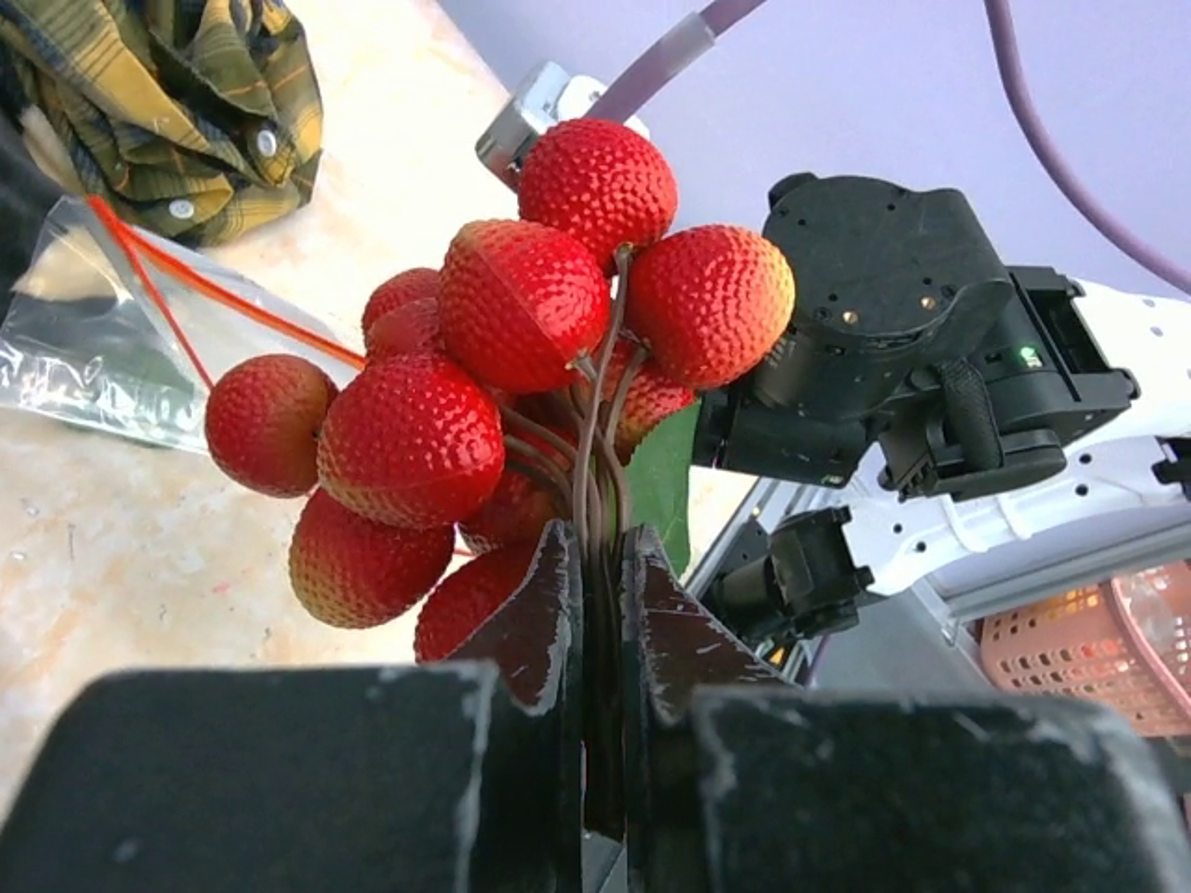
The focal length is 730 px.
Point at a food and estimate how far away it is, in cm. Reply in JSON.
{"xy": [267, 408], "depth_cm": 16.0}
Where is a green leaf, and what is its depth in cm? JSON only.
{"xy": [659, 469], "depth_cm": 17.5}
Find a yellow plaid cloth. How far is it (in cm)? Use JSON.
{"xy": [183, 103], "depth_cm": 34.3}
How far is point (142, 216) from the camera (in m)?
0.395
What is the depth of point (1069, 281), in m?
0.286
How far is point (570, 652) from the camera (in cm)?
8.4
